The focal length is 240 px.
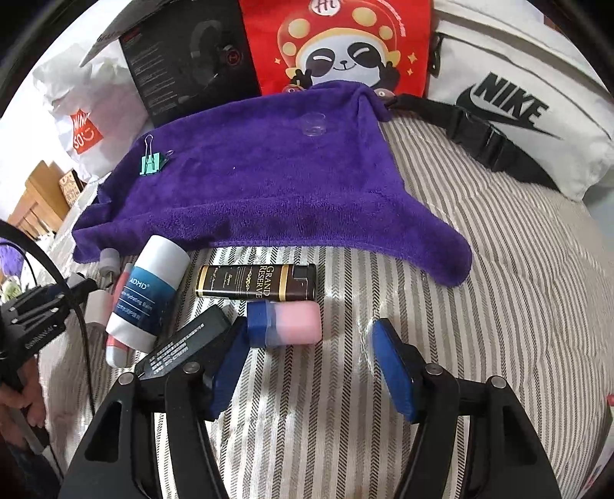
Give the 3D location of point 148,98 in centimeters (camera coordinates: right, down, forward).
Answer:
(-27.4, -27.1, 25.2)

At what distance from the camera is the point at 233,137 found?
0.25 meters

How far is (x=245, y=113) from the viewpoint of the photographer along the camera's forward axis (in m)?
0.25

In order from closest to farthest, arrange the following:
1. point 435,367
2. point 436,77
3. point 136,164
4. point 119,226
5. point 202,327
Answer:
point 435,367
point 202,327
point 119,226
point 436,77
point 136,164

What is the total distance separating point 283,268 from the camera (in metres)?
0.14

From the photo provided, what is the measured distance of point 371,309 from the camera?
0.13 meters

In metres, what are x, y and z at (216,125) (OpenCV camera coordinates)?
(-0.129, -0.183, 0.263)

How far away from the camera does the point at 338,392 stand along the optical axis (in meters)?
0.11

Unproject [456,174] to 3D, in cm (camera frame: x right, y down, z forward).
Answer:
(13.8, -8.3, 18.4)

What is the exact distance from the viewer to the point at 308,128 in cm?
23.5

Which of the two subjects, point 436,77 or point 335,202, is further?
point 436,77

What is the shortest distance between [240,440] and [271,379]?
1.66 inches

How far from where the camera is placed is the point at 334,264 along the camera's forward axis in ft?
0.48

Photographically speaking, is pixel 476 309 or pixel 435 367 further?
pixel 476 309

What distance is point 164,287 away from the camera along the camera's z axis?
0.13 m

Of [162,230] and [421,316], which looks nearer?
[421,316]

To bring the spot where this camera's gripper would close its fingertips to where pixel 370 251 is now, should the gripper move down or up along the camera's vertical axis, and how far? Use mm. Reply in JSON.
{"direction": "up", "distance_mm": 42}

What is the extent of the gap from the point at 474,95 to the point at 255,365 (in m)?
0.35

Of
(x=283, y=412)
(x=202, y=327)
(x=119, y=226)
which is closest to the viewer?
(x=283, y=412)

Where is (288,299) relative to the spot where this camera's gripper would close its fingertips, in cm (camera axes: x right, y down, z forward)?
(-1.4, -1.5, 0.1)

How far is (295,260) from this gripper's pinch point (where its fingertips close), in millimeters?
44

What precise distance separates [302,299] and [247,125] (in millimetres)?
245

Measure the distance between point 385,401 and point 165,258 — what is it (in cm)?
15.6

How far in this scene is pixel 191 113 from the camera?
0.29m

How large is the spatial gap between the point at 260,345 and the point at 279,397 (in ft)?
0.10

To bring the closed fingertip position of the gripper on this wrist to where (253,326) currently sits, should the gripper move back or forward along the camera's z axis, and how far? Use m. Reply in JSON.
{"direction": "back", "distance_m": 0.023}

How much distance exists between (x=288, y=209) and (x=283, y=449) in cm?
13.1
